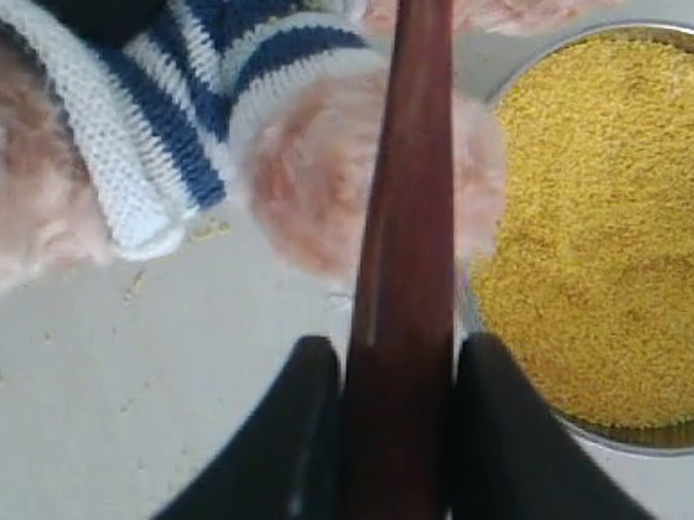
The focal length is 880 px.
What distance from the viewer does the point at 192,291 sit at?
1.050 ft

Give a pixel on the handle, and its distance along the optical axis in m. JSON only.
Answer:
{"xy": [416, 131], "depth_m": 0.107}

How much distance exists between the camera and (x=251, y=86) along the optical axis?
0.605 feet

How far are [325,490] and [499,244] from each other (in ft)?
0.681

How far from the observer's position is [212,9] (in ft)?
0.629

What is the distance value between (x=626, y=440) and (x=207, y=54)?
0.587ft

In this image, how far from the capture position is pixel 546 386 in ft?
0.953

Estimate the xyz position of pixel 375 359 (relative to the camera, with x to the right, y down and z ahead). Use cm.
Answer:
(0.3, 1.2, 10.5)

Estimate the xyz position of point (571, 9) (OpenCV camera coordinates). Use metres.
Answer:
(0.061, -0.068, 0.234)

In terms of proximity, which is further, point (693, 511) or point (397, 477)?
point (693, 511)

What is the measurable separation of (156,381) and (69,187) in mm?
157

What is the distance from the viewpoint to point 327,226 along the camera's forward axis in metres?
0.164

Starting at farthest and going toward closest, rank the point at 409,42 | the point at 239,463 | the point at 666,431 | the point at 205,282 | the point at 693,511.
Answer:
the point at 693,511, the point at 205,282, the point at 666,431, the point at 409,42, the point at 239,463

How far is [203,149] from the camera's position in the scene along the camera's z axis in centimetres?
19.1

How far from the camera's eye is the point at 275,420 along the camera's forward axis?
95 millimetres

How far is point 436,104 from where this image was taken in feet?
0.356

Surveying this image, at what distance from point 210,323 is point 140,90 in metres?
0.148
